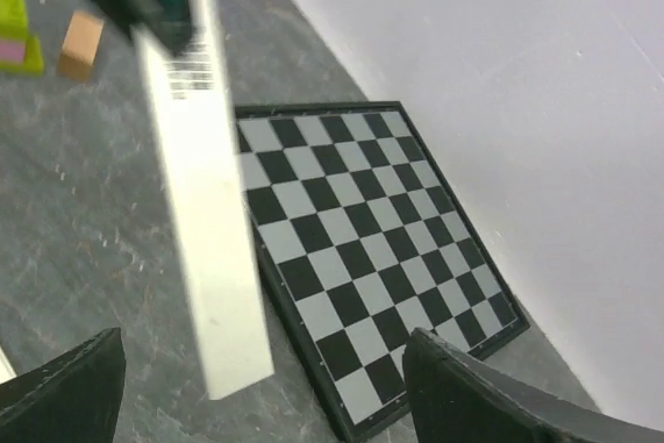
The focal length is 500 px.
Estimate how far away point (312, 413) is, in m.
0.398
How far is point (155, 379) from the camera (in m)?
0.345
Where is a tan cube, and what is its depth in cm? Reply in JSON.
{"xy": [81, 40], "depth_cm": 40.1}
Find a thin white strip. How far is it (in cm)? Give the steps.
Location: (187, 80)
Edge pixels: (181, 56), (248, 385)
Size in the image = √((248 − 181)² + (385 − 56)²) = 336 px
Physical size ≈ 11.2 cm
Distance from the camera = focal length × physical size / size in the image = 500 × 11.2 / 336 = 16.7 cm
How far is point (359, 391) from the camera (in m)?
0.404
